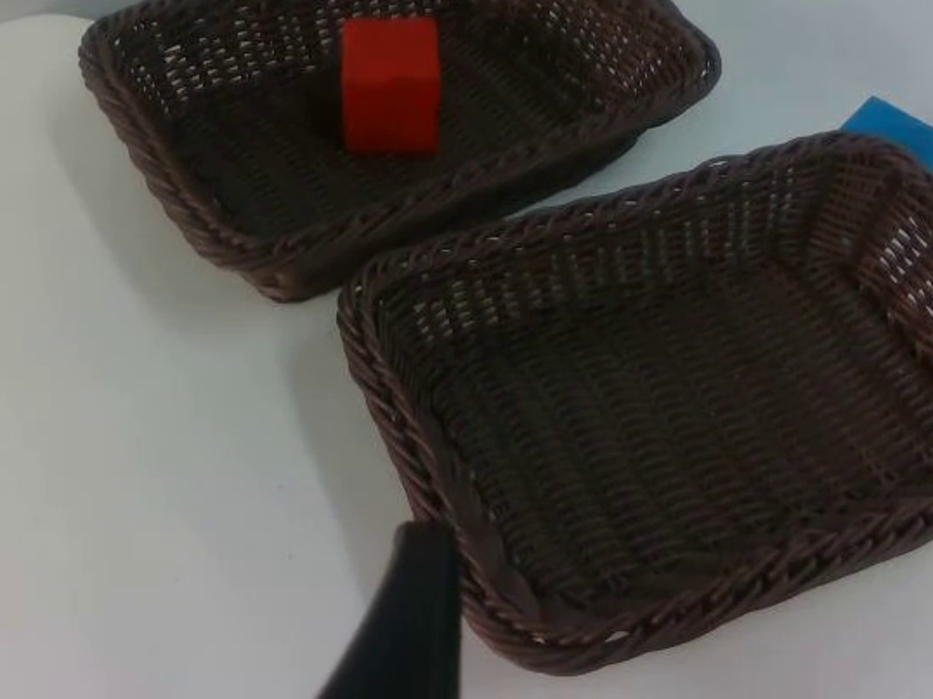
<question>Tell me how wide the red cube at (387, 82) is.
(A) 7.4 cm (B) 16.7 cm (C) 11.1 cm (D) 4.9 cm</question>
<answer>(D) 4.9 cm</answer>
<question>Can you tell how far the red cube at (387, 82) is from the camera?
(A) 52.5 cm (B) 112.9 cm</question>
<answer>(A) 52.5 cm</answer>
